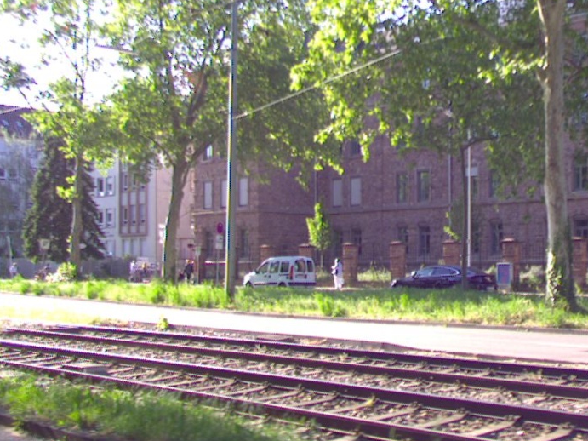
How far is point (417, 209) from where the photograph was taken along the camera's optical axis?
5952 centimetres

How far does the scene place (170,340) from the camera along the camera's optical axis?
60.4ft

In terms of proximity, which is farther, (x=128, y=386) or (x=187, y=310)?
(x=187, y=310)

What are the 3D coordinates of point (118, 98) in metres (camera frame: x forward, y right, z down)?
(48.76, -9.29, -6.42)

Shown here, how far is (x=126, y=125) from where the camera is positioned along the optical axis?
1598 inches

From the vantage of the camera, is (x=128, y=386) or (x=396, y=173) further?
(x=396, y=173)

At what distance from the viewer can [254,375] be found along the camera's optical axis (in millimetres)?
12422

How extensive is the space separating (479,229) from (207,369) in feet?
127

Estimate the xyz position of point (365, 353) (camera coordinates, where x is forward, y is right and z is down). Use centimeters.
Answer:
(1393, 120, 214)

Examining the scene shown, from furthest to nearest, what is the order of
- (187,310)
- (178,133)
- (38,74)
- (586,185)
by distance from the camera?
(38,74) → (178,133) → (187,310) → (586,185)

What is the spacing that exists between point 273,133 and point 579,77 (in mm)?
19400

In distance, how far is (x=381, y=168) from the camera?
205ft

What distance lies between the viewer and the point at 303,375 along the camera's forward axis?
1242cm

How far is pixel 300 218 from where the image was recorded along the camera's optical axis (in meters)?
67.1

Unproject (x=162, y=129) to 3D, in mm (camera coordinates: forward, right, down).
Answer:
(42867, -6180, -4214)

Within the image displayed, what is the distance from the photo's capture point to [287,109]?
39729 millimetres

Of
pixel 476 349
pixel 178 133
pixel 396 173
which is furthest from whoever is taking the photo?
pixel 396 173

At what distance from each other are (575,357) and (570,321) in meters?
7.30

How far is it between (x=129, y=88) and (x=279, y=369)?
3789cm

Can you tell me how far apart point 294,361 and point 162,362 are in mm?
2688

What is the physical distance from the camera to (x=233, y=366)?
44.8 ft

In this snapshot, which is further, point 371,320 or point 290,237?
point 290,237

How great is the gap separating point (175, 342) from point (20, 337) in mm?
4060
